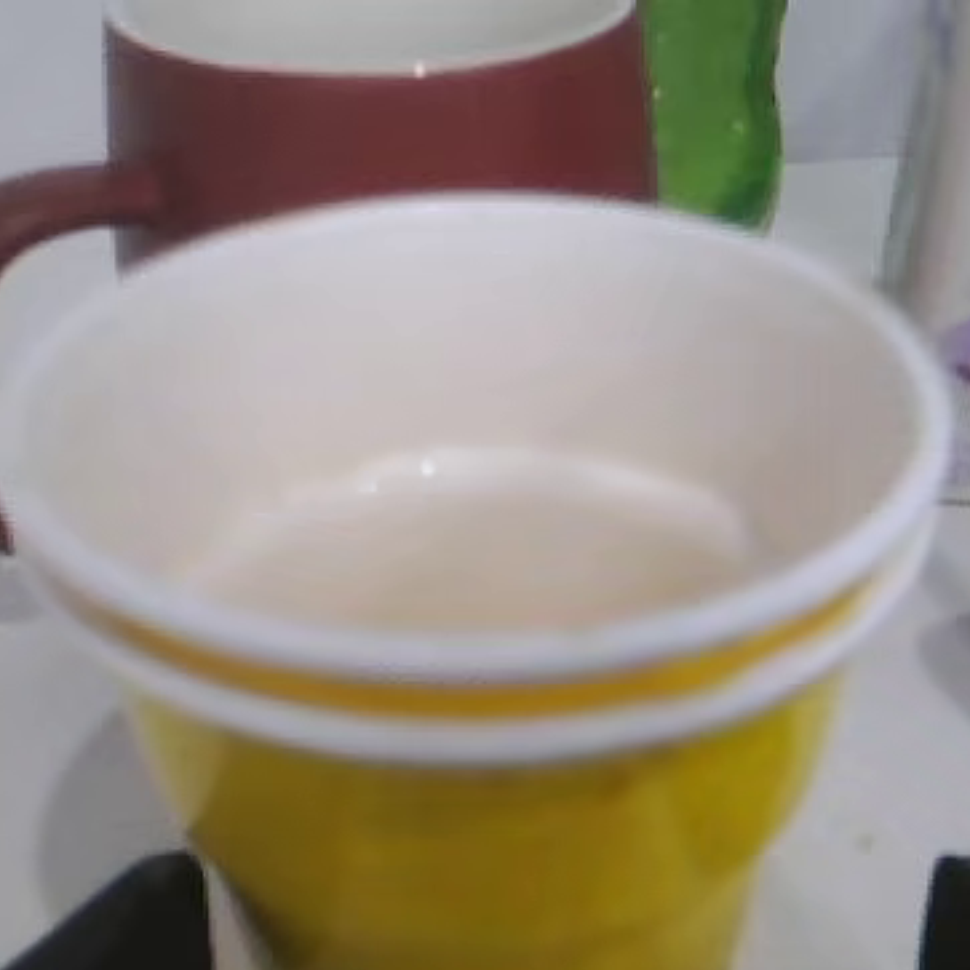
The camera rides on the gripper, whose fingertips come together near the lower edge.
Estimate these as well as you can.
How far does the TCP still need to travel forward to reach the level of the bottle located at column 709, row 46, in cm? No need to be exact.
About 18 cm.
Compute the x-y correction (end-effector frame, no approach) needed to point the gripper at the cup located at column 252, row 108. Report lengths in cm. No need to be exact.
Adjust 4 cm left and 7 cm up.
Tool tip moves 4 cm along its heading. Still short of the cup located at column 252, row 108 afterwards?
yep
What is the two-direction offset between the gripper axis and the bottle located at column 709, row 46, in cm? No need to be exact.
The gripper should go 3 cm right and 8 cm up.
